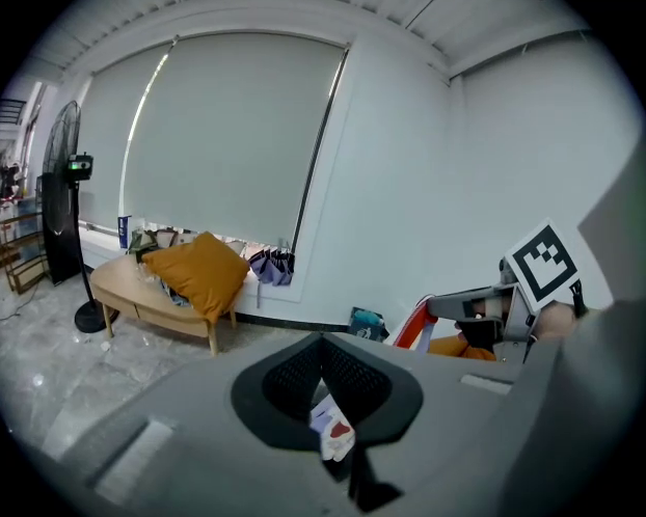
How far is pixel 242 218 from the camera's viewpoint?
0.990m

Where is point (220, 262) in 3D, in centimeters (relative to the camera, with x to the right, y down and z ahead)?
(-47.8, 1.8, 65.6)

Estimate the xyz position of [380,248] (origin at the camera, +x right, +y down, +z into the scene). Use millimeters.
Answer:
(415, -71, 1092)

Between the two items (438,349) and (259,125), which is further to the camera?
(259,125)

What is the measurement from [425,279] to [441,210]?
0.597 meters

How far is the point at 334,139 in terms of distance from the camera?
840 mm

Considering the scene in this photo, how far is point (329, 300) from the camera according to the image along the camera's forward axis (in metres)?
1.121

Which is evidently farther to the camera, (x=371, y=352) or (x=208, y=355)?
(x=208, y=355)

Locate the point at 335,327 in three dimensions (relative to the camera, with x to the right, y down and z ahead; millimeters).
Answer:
(105, 556, 1198)

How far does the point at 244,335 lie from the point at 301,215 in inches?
35.57

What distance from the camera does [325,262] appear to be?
1039 mm

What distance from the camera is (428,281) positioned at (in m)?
1.136

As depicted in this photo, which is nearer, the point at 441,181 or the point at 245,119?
the point at 245,119

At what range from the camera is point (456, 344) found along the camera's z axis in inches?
23.54

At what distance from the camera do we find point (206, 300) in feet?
1.582

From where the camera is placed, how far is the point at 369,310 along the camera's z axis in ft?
3.863

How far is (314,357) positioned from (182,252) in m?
0.708

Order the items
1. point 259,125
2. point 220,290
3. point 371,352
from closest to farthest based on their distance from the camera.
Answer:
point 371,352 → point 220,290 → point 259,125

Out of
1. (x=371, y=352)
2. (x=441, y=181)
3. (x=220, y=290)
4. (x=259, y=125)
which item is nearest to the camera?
(x=371, y=352)

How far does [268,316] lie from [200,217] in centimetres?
86.1

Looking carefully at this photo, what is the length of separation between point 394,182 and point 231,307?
48.92 inches

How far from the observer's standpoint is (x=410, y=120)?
0.873 m

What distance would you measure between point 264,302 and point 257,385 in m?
1.069
